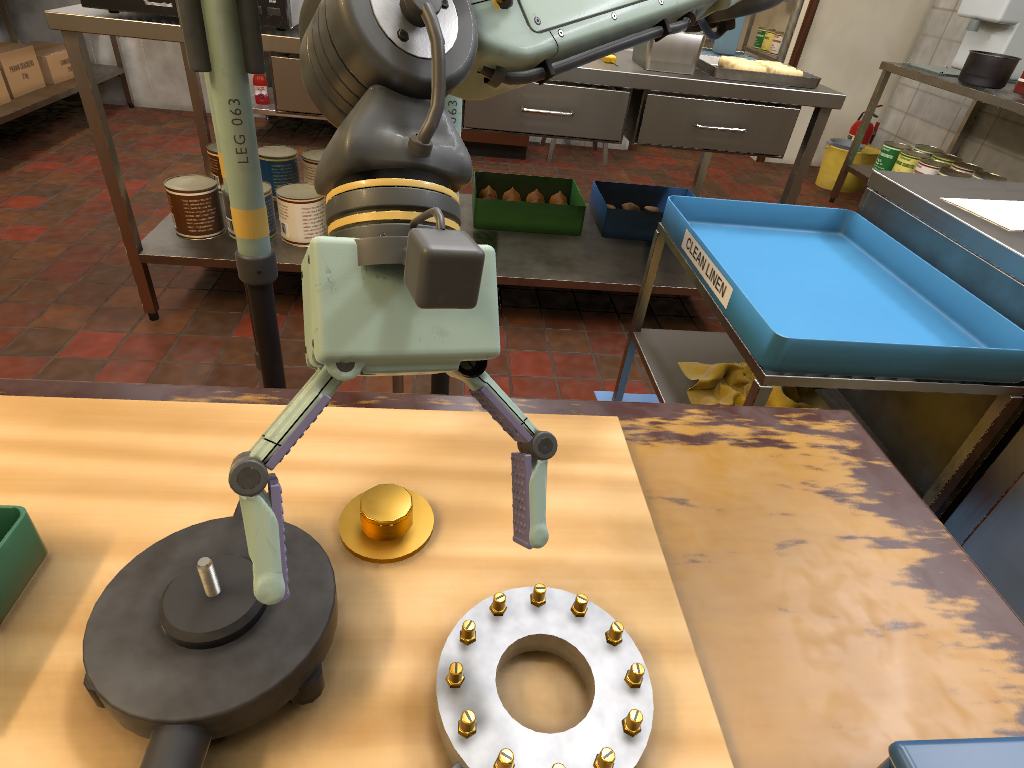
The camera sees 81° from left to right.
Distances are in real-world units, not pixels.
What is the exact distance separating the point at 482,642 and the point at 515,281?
1.702 m

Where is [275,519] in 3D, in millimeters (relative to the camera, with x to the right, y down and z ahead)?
(-96, 55, 244)

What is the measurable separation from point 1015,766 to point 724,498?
0.905 ft

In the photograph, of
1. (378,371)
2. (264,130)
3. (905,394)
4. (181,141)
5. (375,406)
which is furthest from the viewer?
(264,130)

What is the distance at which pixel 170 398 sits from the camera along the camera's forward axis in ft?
1.889

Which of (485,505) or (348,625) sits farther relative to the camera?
(485,505)

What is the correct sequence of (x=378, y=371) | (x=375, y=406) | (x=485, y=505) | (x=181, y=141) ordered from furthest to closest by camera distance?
(x=181, y=141), (x=375, y=406), (x=485, y=505), (x=378, y=371)

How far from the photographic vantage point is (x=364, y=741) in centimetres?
34.2

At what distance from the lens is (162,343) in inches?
74.80

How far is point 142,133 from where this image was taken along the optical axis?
3.531 m

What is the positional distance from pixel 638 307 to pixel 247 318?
1469 mm

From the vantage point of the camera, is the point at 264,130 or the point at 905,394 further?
the point at 264,130

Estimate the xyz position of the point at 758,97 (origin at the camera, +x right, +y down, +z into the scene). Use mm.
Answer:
(692, -805, 1690)

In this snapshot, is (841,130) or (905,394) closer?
(905,394)

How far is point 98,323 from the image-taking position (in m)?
1.951

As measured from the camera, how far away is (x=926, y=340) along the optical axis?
2.633ft

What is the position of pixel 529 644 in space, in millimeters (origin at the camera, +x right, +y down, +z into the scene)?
(11, 169, 390)

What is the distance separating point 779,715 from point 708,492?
0.196m

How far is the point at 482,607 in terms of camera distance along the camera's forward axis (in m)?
0.395

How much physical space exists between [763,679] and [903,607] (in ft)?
0.490

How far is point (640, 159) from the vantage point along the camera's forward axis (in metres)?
4.188

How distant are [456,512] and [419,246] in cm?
31.2

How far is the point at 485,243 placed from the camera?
7.175 ft
